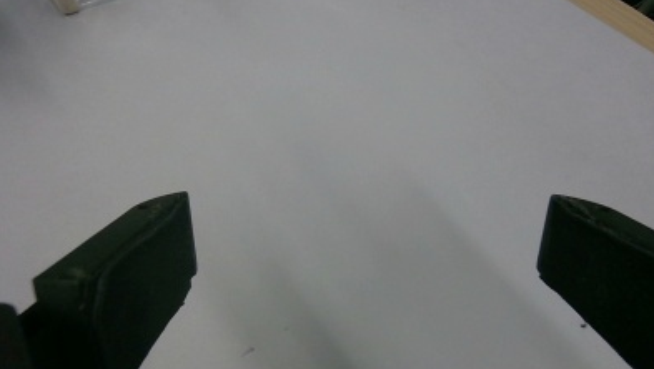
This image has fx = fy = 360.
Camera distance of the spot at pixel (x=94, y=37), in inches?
9.8
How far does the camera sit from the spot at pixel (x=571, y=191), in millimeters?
218
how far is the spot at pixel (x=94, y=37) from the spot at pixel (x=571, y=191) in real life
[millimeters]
330
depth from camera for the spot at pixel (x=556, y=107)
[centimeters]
25.3
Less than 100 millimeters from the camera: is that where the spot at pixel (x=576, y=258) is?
Yes
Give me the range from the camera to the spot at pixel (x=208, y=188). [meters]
0.201
